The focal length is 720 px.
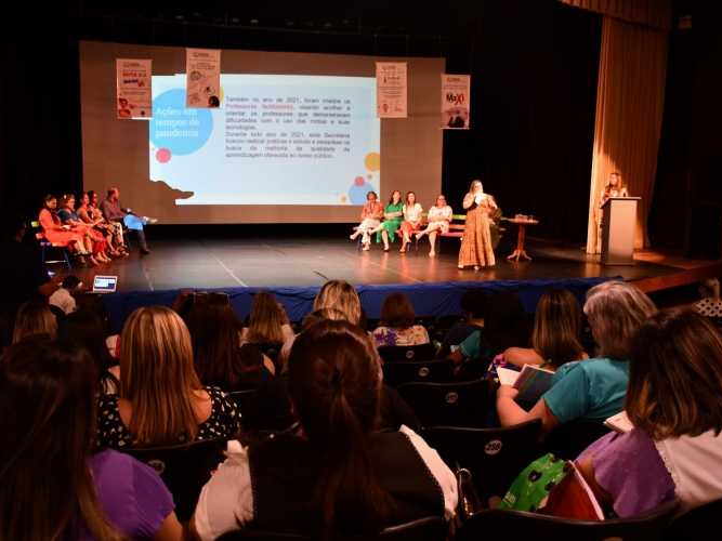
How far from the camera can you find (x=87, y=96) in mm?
11353

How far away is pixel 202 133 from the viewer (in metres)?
11.7

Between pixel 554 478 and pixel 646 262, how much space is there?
9380 millimetres

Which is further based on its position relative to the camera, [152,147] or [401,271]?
[152,147]

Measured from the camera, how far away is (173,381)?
216cm

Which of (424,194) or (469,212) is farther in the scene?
(424,194)

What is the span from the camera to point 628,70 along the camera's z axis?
1150 centimetres

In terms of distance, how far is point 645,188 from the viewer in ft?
39.7

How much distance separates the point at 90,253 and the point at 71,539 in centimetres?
846

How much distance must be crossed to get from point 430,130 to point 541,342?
35.2ft

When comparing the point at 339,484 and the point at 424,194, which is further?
the point at 424,194

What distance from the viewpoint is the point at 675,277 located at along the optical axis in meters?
9.45

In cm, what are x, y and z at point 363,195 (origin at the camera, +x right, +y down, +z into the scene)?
(4, -132, 1269)

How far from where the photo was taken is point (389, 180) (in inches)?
510

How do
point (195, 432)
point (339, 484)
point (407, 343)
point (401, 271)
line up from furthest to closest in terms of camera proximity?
point (401, 271) → point (407, 343) → point (195, 432) → point (339, 484)

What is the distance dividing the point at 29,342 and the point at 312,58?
456 inches

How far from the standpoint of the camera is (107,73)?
1138 centimetres

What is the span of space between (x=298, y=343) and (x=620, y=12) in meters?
10.9

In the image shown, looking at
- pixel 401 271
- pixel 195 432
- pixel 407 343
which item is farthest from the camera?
pixel 401 271

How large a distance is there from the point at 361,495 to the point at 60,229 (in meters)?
8.52

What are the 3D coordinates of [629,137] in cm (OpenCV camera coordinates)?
(433, -214, 1175)

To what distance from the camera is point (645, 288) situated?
898 centimetres

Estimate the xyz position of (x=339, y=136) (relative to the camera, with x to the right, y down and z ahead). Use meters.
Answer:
(-0.37, -2.28, 12.29)
